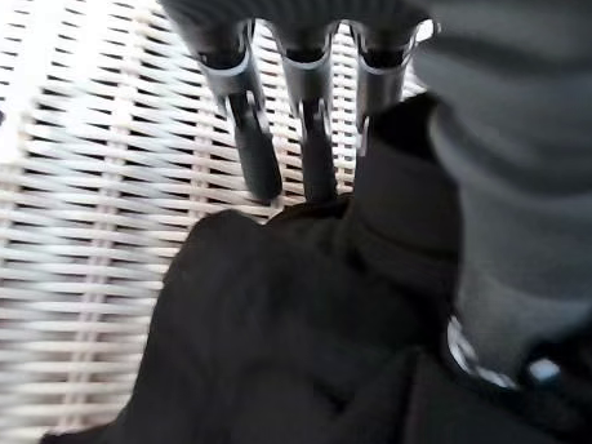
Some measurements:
From the camera, how far is pixel (457, 354)?
1: 5.8 cm
2: 8.7 cm
2: 8.7 cm
Work out how far pixel (457, 354) is from pixel (271, 341).
1: 2.5 cm
2: 4.3 cm
2: 4.3 cm
How far back from the lens is pixel (359, 131)?
1: 13.0 cm
2: 23.6 cm
1: 13.0 cm
